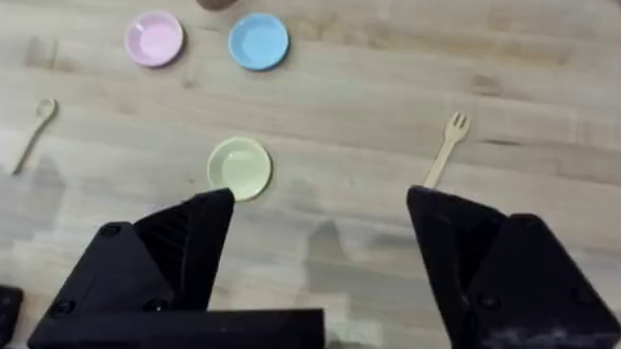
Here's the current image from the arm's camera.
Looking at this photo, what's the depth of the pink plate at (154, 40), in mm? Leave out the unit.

523

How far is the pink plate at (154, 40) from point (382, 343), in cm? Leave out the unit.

48.4

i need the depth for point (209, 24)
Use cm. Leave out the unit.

52.5

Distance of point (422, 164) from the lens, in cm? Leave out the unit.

46.9

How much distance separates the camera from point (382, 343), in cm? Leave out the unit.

44.0

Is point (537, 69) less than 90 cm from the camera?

yes

